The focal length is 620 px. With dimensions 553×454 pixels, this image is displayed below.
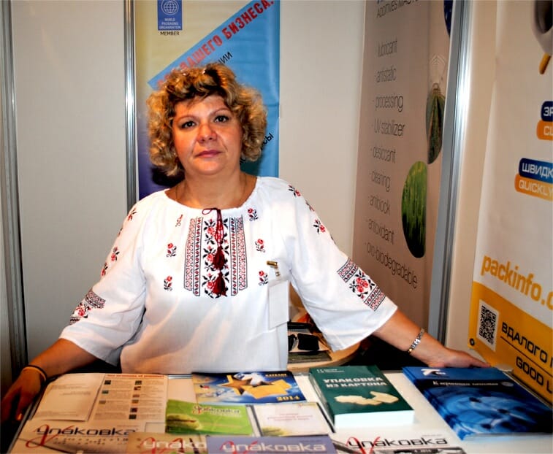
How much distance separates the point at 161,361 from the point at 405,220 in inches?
50.6

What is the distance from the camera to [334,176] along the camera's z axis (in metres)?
3.53

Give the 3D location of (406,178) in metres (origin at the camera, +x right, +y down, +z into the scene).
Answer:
(0.55, -0.21, 2.63)

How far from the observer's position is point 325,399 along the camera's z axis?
130 centimetres

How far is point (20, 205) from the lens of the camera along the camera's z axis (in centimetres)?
333

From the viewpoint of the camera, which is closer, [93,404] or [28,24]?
[93,404]

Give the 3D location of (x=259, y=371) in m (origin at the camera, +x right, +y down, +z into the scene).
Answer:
(-0.04, 0.34, 1.46)

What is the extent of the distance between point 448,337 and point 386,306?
57cm

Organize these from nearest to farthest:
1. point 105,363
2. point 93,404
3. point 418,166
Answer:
1. point 93,404
2. point 105,363
3. point 418,166

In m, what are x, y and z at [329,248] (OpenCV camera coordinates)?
(0.15, 0.06, 1.82)

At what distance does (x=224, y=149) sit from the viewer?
6.03ft

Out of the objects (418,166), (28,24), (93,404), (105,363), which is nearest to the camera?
(93,404)

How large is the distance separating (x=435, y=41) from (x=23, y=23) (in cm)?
215

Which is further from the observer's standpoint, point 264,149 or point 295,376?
point 264,149

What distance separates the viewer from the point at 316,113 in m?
3.46

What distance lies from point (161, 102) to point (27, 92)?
1700 millimetres

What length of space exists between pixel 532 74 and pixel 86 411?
135 cm

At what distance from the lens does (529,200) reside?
160 centimetres

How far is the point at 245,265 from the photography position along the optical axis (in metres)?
1.78

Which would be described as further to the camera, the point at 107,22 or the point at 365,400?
the point at 107,22

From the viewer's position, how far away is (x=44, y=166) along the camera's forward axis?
332cm

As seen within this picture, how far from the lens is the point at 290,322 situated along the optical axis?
2.95 meters

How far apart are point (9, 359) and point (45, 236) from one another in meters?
0.67
